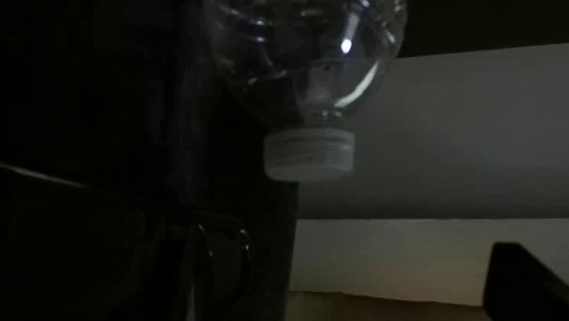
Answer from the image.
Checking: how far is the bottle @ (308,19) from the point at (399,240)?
about 612 mm
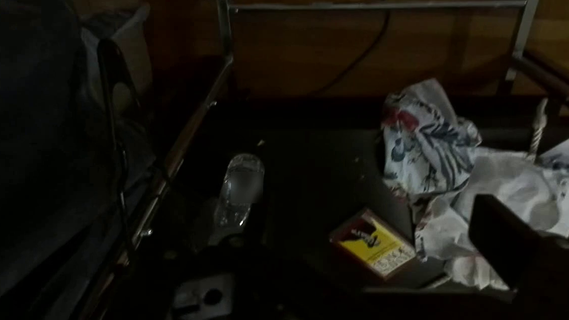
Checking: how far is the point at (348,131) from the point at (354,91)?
about 451 mm
